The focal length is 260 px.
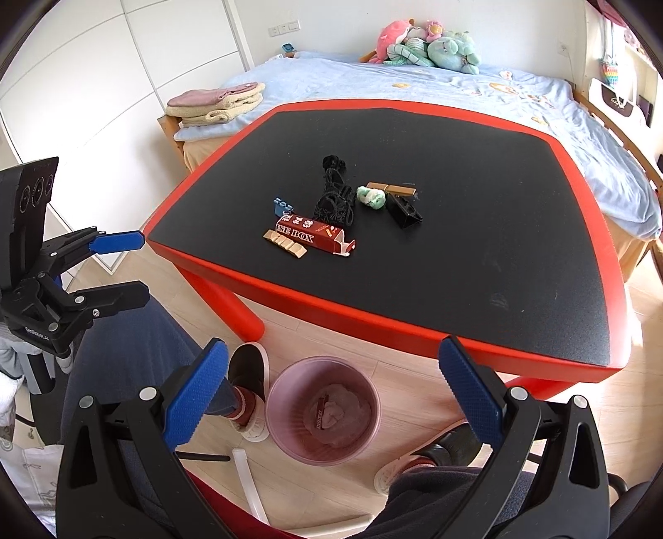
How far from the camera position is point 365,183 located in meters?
0.312

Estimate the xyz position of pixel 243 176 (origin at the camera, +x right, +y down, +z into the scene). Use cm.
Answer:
(-14.2, -15.2, 38.0)

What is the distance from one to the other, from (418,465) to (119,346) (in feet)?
1.709

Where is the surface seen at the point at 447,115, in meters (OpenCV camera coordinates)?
(0.236, -0.314, 0.415)

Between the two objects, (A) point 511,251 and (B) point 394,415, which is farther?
(B) point 394,415

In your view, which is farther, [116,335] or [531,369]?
[116,335]

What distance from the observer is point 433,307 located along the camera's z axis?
0.657 feet

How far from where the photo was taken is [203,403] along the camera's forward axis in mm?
78

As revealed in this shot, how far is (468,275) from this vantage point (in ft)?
0.689

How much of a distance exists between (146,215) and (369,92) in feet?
4.562

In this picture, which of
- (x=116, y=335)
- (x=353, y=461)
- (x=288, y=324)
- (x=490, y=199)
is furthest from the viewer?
(x=288, y=324)

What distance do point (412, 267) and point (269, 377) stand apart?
576 mm

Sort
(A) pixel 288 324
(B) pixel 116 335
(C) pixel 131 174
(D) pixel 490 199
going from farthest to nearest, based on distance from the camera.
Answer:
(C) pixel 131 174, (A) pixel 288 324, (D) pixel 490 199, (B) pixel 116 335

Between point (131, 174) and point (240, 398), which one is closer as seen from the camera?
point (240, 398)

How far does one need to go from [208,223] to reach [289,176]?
0.440ft

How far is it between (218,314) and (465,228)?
1.847ft

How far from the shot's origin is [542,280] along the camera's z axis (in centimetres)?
18.9

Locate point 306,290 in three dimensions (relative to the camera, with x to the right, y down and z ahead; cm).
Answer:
(-2.3, 1.9, 23.3)

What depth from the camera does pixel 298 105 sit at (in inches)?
22.34

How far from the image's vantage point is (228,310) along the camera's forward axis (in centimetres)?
58.5

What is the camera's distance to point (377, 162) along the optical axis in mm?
336

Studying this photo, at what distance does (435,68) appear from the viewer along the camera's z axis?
3.009ft

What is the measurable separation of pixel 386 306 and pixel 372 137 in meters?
0.306
